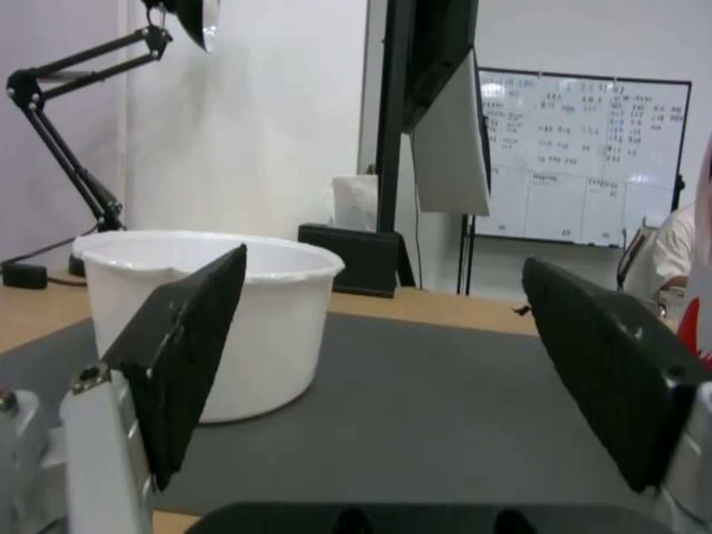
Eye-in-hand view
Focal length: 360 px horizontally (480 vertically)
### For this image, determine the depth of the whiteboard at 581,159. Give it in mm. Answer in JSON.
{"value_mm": 2708}

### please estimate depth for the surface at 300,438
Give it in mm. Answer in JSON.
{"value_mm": 271}

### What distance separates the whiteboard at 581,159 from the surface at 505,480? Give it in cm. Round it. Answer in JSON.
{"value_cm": 303}

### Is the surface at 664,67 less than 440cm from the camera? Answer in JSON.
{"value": true}

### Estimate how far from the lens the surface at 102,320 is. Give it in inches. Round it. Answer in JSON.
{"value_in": 11}

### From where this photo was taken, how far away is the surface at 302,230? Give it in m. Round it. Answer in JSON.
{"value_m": 0.72}

